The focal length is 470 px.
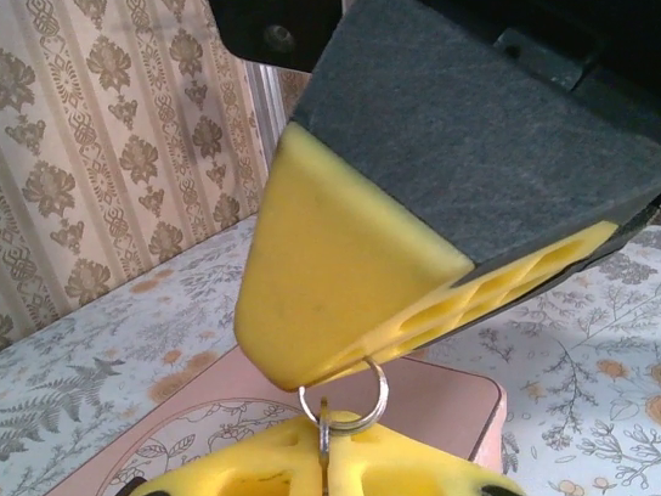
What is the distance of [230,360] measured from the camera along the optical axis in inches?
12.22

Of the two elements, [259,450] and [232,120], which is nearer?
[259,450]

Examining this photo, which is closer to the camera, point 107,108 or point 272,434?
point 272,434

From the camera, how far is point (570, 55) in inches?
2.87

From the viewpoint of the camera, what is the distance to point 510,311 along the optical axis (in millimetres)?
467

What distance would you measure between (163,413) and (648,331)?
396 mm

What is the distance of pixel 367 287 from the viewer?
2.60 inches

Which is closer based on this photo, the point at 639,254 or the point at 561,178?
the point at 561,178

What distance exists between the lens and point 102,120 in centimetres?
65.0

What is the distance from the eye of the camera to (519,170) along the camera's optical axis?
63 mm

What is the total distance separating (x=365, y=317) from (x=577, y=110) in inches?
1.60

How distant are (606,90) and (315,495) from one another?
0.07 metres

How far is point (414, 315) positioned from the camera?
0.243ft

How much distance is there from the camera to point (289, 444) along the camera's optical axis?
0.259 ft

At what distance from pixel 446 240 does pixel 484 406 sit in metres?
0.20

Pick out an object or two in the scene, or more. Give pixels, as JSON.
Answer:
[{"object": "key ring", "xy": [344, 401]}]

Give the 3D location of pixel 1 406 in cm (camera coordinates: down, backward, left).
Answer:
(15.4, -44.2, 32.1)

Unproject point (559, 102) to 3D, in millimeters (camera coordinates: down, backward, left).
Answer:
(-20, -66, -31)
